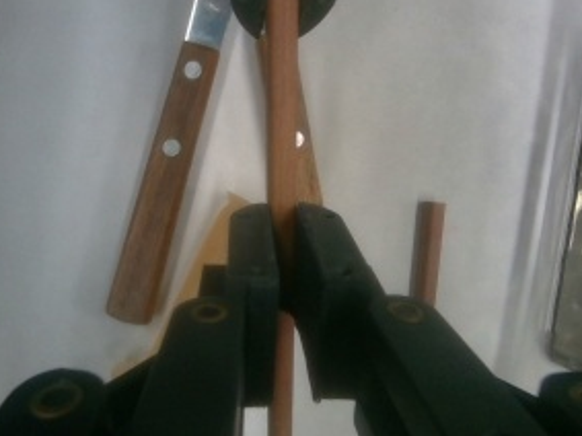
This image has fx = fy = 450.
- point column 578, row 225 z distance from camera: 20.5 cm
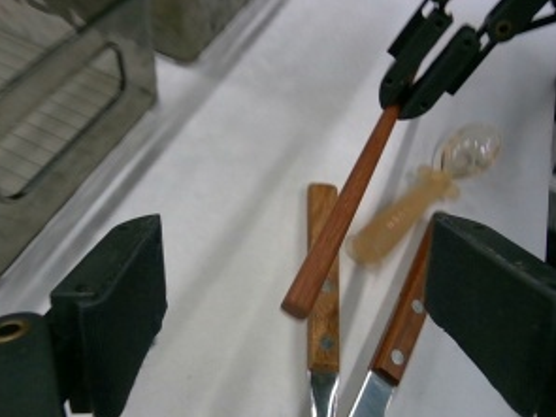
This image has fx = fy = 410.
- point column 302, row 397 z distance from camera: 17.1 cm
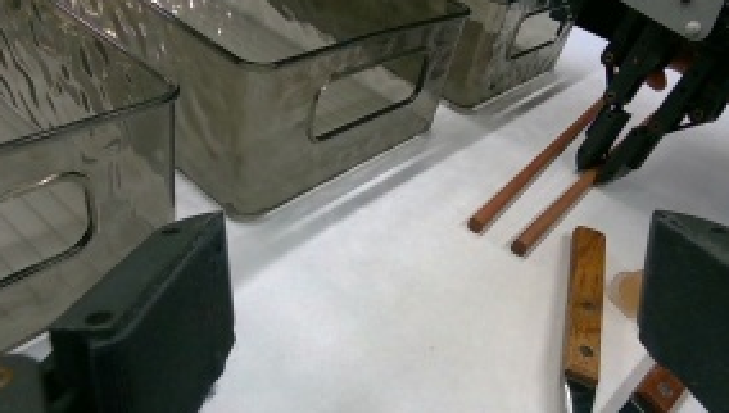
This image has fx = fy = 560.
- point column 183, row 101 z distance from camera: 23.7 cm
